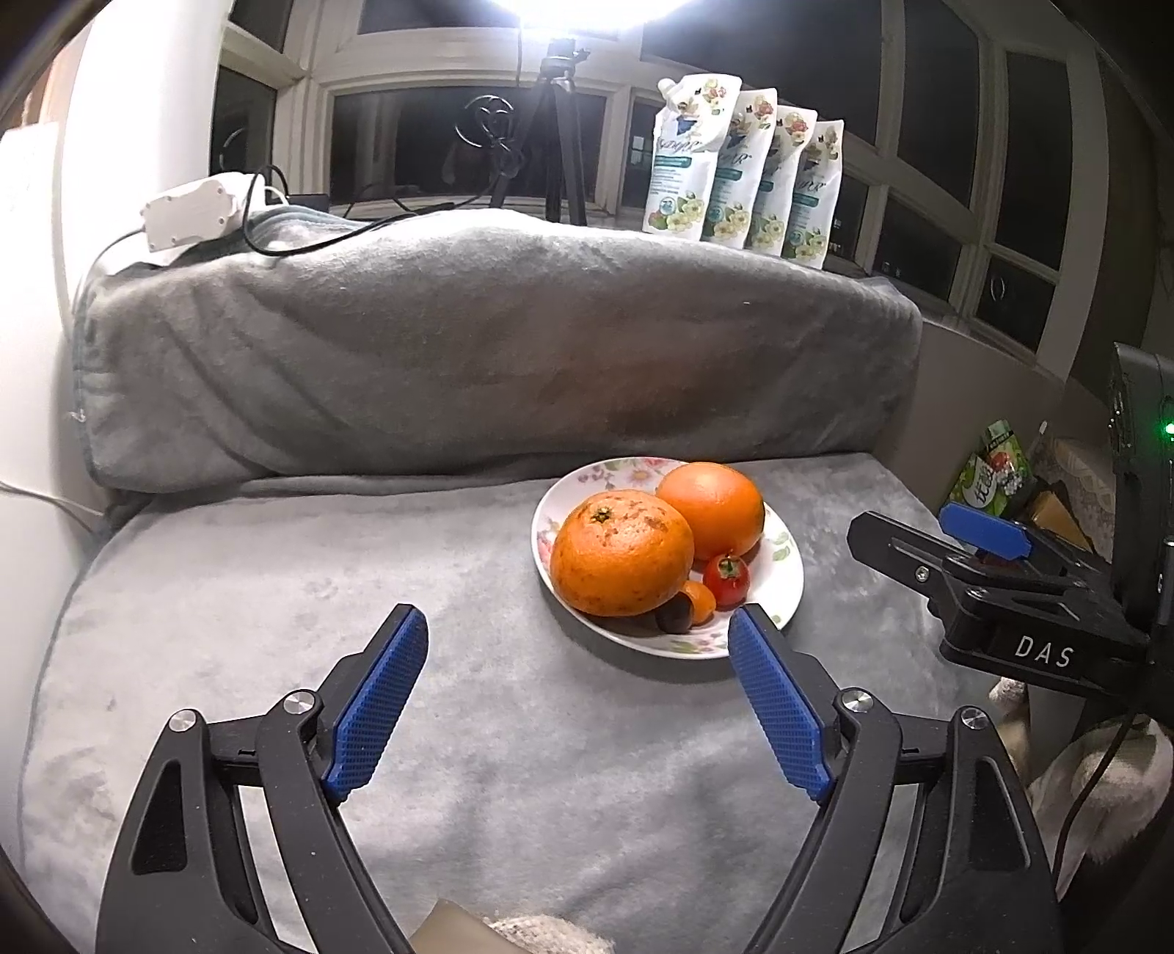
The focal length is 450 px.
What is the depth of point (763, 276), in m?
0.316
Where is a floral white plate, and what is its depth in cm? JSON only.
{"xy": [776, 564], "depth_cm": 28.1}
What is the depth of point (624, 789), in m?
0.177
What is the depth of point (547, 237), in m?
0.269
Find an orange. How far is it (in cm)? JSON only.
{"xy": [621, 555], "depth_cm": 20.3}
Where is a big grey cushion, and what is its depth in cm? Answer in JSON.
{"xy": [511, 346], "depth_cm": 29.1}
